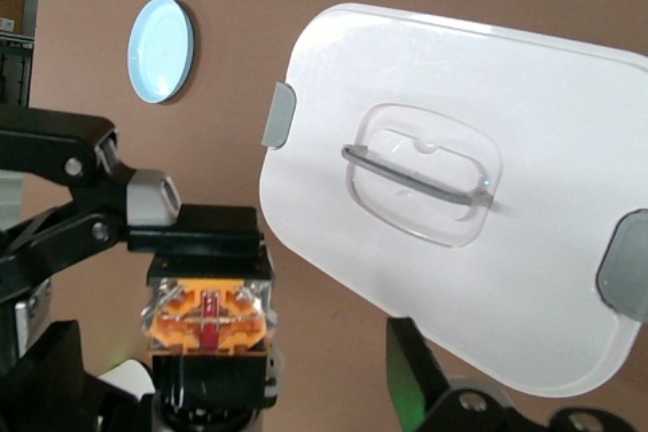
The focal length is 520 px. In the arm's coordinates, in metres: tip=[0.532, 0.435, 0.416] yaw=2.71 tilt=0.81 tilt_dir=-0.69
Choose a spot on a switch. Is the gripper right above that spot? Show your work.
Switch: at (213, 318)
Where the gripper would land: (528, 242)
Gap right in the image ≈ 0.021 m (measured in the arm's xy plane; from this camera angle, the point appears left of the landing spot)
Gap up in the image ≈ 0.012 m (measured in the arm's xy plane; from this camera angle, the point appears below the landing spot)
Image right, in the arm's axes = (cos(yaw), sin(yaw)) = (cos(2.71), sin(2.71)) = (-0.908, 0.418)
Image up, in the arm's axes = (-sin(yaw), cos(yaw)) = (-0.418, -0.908)
Move = gap right × image right + gap up × image up = 0.021 × (-0.908, 0.418) + 0.012 × (-0.418, -0.908) = (-0.024, -0.002) m
Goal = tip + move = (0.532, 0.435) + (-0.024, -0.002) = (0.508, 0.433) m
Distance to move = √((-0.024)² + (-0.002)²) = 0.024 m
Lined up (within 0.02 m)? 0.024 ≥ 0.02, so no
